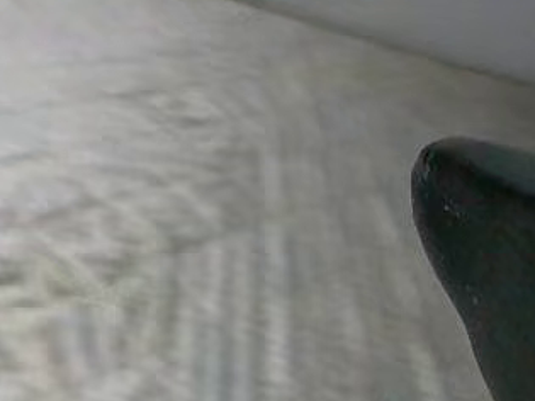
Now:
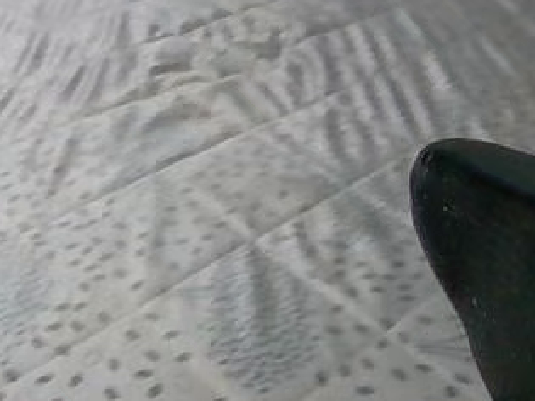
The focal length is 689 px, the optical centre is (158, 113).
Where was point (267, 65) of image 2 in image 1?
[104, 293]
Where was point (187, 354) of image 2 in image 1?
out of view
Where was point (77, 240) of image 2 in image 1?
out of view
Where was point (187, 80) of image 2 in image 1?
[12, 304]
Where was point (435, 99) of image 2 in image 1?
[261, 378]
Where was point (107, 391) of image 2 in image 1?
out of view
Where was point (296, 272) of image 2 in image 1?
out of view
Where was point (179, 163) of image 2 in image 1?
out of view
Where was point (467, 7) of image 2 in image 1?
[344, 233]
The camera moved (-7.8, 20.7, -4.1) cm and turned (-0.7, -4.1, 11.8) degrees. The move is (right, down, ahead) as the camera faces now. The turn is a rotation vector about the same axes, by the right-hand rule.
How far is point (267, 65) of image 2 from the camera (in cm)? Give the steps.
In image 1: (104, 293)
Lens distortion: small
With the camera's turn undone = (104, 293) rotated by (0.7, 4.1, -11.8) degrees = (190, 286)
Disparity in y = 286 - 65 = 221 px
Pixels from centre = 286 - 113 = 173 px
Depth = (focal length * move down - pixels from centre * move ahead) / disparity = (689 * 20.7 - 173 * (-4.1)) / 221 = (14262.3 - (-709.3)) / 221 = 14971.6 / 221 = 67.7 cm
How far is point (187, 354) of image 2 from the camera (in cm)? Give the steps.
In image 1: out of view, so can't triangulate
Depth by eye ≈ 36.7 cm
